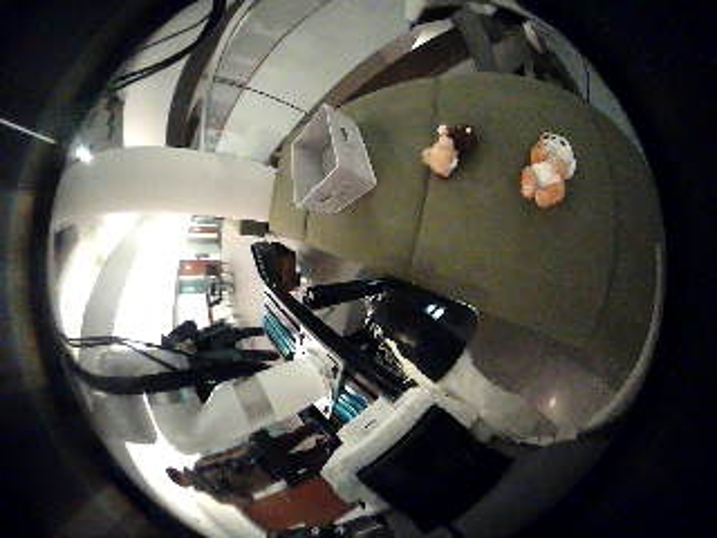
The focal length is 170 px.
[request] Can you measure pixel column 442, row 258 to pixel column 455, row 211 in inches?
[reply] About 4.9 inches.
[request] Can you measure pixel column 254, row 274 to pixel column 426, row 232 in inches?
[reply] About 136.2 inches.
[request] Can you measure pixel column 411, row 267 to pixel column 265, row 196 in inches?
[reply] About 56.6 inches.
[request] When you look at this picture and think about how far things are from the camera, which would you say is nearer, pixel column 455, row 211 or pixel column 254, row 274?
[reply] Pixel column 455, row 211.
